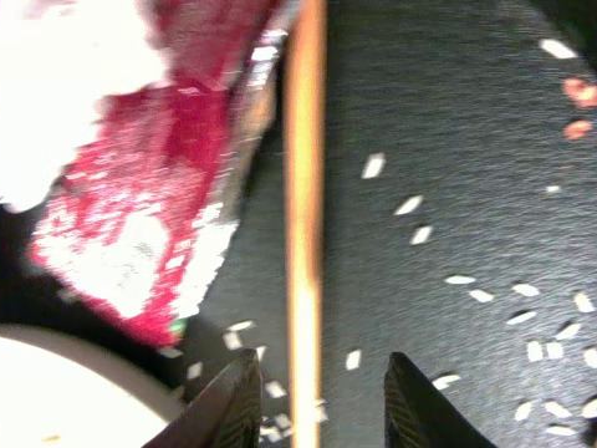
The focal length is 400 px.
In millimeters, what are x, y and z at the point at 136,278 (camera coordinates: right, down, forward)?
(-52, 17, 132)

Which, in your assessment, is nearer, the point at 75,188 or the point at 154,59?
the point at 154,59

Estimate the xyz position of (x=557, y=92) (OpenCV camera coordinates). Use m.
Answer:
(0.067, -0.034, 0.100)

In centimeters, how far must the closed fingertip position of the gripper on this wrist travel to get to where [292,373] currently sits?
4.9

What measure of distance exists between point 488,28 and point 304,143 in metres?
0.055

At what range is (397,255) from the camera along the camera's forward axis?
0.396 feet

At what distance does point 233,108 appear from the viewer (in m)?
0.106

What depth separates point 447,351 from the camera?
127 mm

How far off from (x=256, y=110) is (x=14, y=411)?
0.149 m

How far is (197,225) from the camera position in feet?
0.403

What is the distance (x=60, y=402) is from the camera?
0.502ft

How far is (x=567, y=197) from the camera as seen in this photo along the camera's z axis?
4.19 inches

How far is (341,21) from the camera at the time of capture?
0.104 meters

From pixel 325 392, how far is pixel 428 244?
64 millimetres

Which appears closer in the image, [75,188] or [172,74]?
[172,74]

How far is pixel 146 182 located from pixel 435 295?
93 millimetres

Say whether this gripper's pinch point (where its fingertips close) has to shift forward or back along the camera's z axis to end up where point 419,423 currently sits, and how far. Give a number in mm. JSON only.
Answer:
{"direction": "back", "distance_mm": 32}

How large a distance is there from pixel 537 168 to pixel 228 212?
8.8 centimetres

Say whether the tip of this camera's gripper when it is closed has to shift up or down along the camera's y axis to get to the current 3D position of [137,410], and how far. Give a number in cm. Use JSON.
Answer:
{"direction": "down", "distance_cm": 2.6}

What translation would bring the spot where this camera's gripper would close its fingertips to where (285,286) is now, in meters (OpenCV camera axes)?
(-0.008, -0.014, 0.036)

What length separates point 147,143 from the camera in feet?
0.372

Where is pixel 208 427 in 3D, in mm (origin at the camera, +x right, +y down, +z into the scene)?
(-13, 30, 60)

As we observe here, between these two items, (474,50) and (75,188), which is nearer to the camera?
(474,50)

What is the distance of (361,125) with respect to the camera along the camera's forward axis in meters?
0.112
